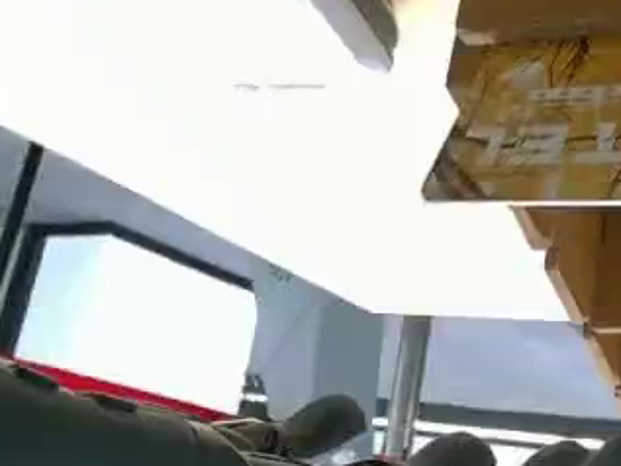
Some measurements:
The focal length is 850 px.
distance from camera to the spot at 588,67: 5 inches
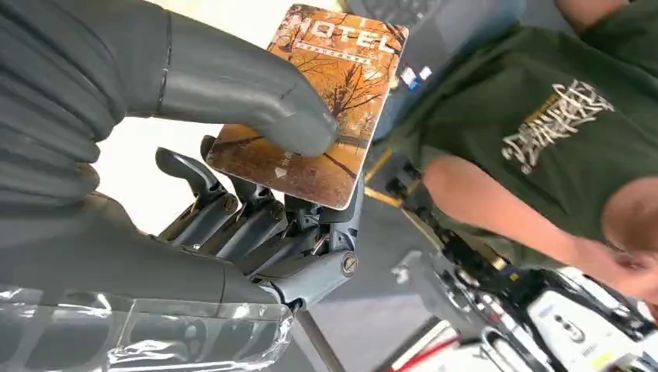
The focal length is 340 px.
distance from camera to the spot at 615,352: 56 inches
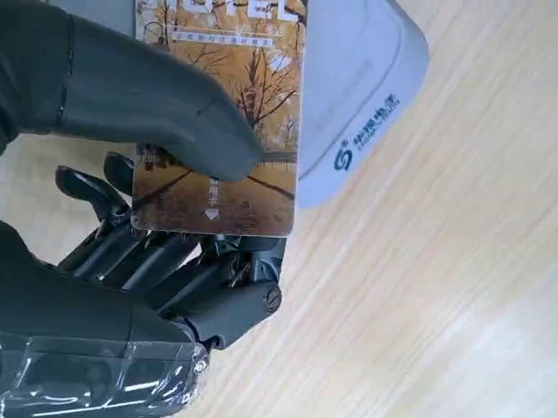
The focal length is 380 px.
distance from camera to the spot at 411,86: 6 inches
